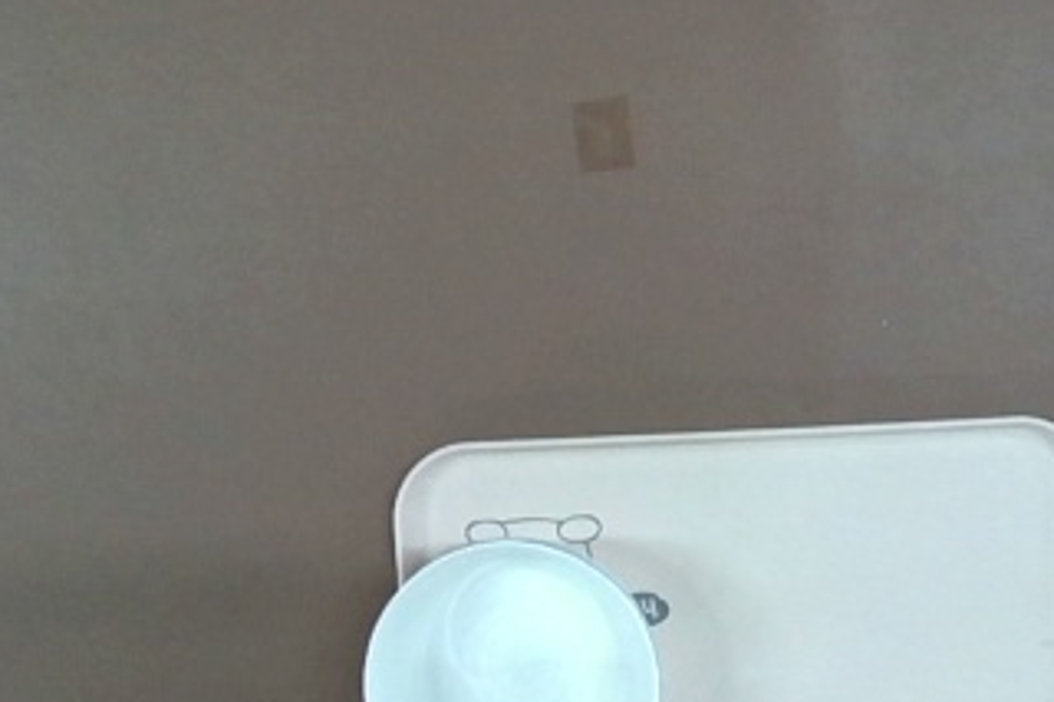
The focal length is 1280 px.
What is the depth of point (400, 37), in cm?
54.0
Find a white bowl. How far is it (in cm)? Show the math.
Location: (508, 683)
Edge pixels: (363, 685), (657, 685)
Span in the image = 657 - 363 = 294 px
Actual span ≈ 12.0 cm
Depth = focal length · actual span / span in the image = 1280 · 12.0 / 294 = 52.2 cm
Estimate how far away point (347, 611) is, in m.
0.569
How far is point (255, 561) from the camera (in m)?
0.567
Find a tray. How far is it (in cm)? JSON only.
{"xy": [867, 601], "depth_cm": 56.5}
